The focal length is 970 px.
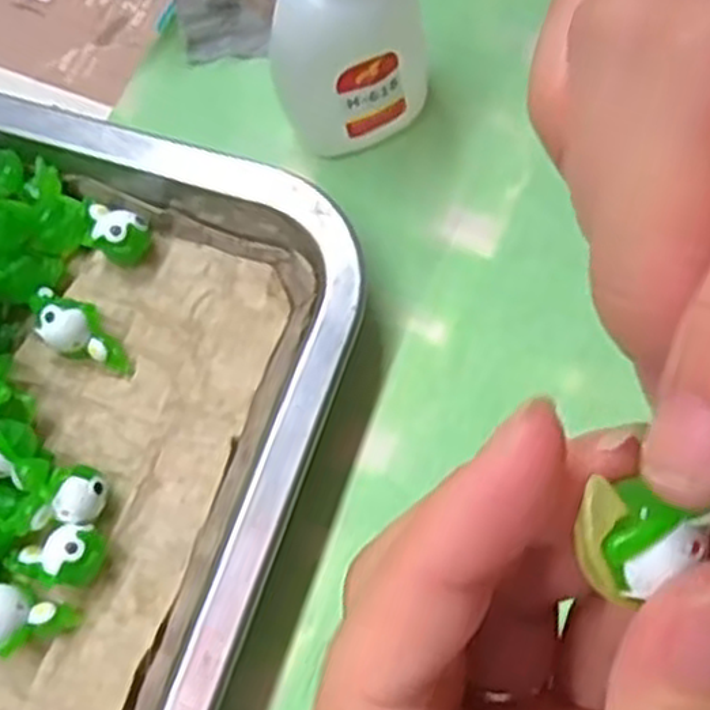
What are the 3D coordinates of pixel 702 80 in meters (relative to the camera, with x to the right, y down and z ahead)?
(0.038, -0.030, 0.103)

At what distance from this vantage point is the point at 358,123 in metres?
0.28

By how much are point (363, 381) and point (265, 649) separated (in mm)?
74

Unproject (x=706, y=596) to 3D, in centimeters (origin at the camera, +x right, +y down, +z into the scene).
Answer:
(4.1, 2.8, 10.8)

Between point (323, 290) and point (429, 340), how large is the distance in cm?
3.4

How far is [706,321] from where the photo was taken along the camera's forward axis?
0.10 meters

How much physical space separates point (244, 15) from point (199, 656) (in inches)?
7.58

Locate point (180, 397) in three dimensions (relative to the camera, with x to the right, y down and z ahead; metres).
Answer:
(-0.047, 0.012, 0.267)

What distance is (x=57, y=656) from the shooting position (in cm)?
24.4

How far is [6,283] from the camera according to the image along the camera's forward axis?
0.27 metres

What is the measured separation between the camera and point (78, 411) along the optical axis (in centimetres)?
26.8

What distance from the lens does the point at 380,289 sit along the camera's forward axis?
276 millimetres

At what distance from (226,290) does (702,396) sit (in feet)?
0.63

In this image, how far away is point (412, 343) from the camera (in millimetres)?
269

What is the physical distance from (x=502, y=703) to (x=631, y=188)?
0.301 feet

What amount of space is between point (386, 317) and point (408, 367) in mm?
16

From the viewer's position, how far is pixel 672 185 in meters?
0.11

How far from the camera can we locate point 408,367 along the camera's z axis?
267 millimetres
